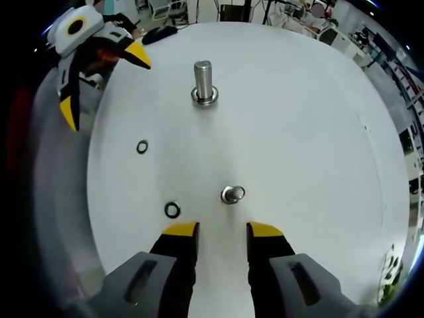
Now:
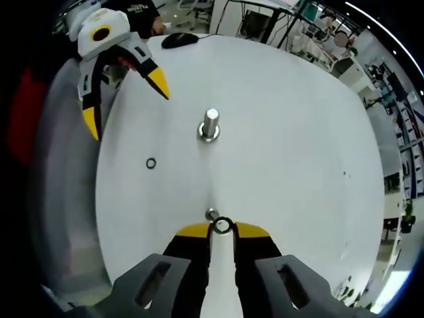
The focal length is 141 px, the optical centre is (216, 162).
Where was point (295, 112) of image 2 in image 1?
[297, 71]
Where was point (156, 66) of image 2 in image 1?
[132, 40]
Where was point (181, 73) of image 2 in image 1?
[166, 58]
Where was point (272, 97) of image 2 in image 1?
[267, 60]
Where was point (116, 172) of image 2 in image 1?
[106, 168]
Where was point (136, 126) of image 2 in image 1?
[123, 114]
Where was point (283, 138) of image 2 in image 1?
[293, 95]
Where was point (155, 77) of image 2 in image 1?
[132, 49]
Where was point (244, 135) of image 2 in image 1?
[249, 96]
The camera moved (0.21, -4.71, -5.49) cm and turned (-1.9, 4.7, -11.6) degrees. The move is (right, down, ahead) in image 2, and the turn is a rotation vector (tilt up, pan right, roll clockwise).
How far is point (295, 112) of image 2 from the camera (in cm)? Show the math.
In image 1: (297, 71)
Lens distortion: too large to triangulate
Estimated depth ≈ 28.3 cm
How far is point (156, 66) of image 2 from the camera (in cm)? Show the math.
In image 1: (132, 40)
Lens distortion: too large to triangulate
Estimated depth ≈ 15.1 cm
